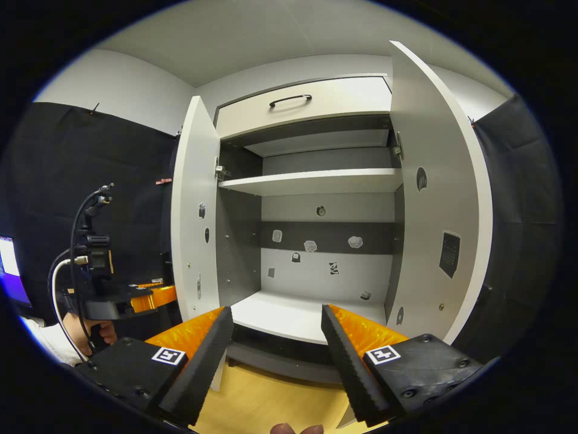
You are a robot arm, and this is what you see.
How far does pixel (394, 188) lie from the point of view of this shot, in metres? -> Maybe 0.433 metres.
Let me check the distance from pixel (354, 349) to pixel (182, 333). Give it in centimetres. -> Roughly 10.9 centimetres.
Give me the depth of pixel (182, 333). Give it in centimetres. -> About 7.8 centimetres from the camera.
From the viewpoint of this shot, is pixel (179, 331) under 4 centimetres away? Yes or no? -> no
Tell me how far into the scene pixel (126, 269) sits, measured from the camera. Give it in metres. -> Pixel (126, 269) sits about 0.659 metres away.
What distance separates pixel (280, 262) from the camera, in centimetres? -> Maybe 66.2 centimetres.
